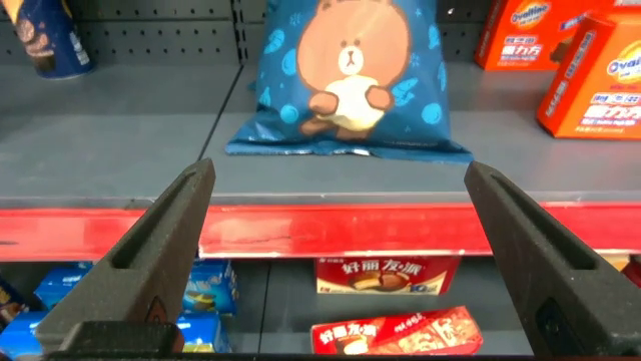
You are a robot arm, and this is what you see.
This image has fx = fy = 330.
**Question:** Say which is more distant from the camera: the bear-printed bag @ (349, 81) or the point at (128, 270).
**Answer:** The bear-printed bag @ (349, 81) is farther.

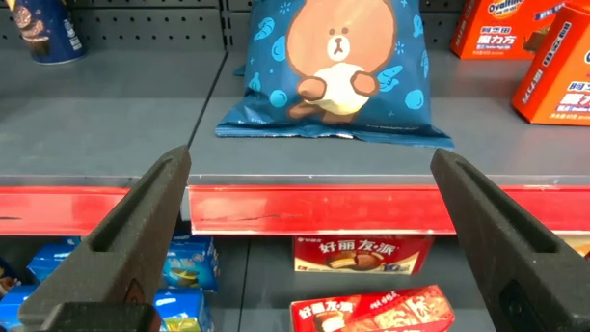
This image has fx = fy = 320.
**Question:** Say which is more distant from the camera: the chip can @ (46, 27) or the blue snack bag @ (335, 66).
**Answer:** The chip can is farther.

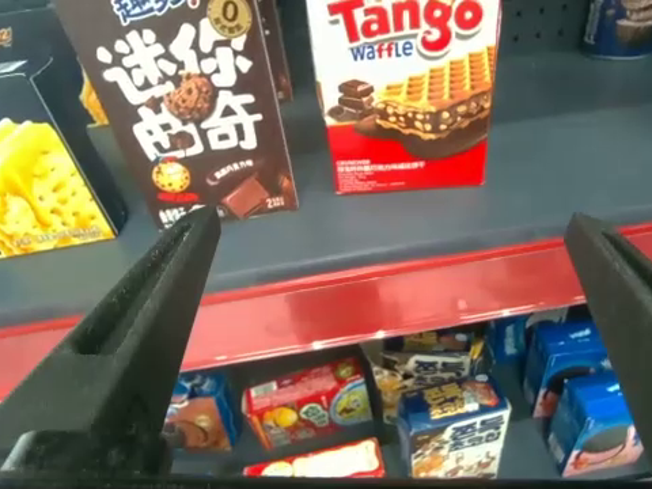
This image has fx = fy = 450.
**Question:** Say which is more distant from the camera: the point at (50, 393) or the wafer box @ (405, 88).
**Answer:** The wafer box @ (405, 88) is farther.

